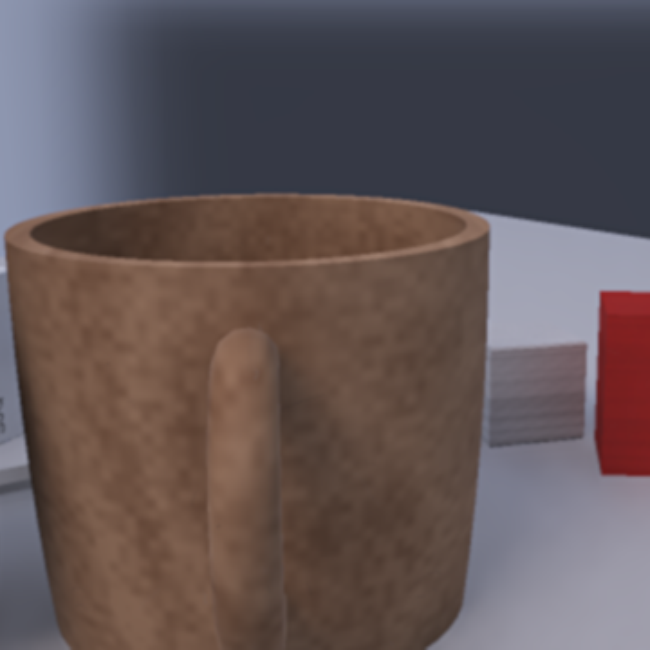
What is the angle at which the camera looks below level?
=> Approx. 13°.
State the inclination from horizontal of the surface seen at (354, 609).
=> Approx. 85°.
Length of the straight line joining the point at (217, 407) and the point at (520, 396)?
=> Approx. 17.5 cm.
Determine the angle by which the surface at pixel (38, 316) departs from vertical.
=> Approx. 1°.
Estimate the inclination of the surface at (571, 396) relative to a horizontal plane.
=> Approx. 90°.
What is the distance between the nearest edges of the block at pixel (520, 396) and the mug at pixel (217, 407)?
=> Approx. 5.8 cm.
